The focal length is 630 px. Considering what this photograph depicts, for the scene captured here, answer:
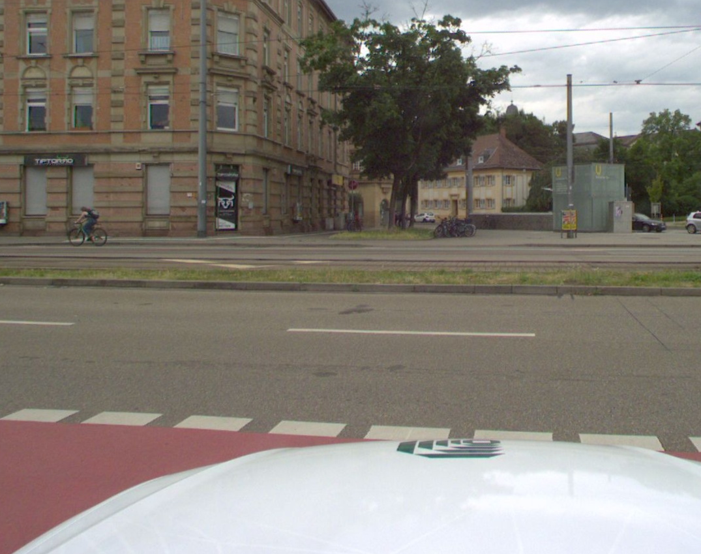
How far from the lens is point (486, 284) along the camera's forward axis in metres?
10.2

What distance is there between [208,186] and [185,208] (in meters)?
1.42

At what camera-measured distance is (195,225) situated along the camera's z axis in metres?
30.3

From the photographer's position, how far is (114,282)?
12.4 metres

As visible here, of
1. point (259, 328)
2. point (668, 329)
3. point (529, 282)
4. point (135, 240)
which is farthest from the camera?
point (135, 240)

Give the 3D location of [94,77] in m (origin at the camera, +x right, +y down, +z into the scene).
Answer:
(-11.70, -9.25, 30.58)

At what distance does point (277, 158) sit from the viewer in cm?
3407

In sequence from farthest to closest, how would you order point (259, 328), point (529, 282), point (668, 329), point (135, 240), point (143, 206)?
point (143, 206) → point (135, 240) → point (529, 282) → point (259, 328) → point (668, 329)

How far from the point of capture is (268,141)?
33.1 meters

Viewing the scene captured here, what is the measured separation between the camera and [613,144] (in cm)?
7028

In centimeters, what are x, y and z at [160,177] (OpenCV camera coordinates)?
(-860, -465, 3059)

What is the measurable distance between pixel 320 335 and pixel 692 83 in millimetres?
17387

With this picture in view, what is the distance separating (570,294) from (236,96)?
2434 cm

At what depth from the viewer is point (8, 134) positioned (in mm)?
31680

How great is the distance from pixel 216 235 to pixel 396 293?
21.3 metres

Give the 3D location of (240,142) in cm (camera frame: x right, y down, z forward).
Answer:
(-507, -639, 3066)

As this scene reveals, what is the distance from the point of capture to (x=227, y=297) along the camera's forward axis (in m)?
10.7

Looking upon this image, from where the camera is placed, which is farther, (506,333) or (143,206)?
(143,206)

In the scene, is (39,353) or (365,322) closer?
(39,353)

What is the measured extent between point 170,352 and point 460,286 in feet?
16.4

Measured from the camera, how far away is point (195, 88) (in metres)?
29.5

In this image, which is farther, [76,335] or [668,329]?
[76,335]

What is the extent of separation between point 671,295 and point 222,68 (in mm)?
25308
